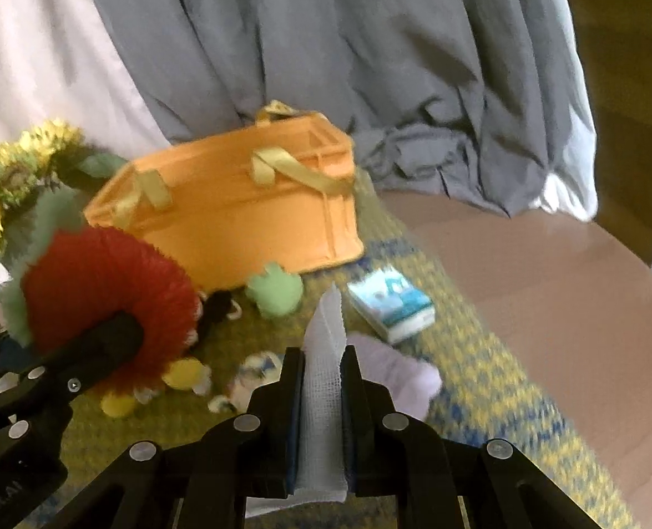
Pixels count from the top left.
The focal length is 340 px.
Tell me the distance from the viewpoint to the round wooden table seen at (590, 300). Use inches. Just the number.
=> 11.6
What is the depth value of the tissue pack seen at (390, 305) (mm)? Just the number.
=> 292
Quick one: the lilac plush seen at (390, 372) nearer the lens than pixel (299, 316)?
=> yes
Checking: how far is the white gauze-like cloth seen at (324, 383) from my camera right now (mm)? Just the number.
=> 99
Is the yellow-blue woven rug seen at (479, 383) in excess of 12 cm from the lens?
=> yes
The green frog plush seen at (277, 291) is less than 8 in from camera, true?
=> no
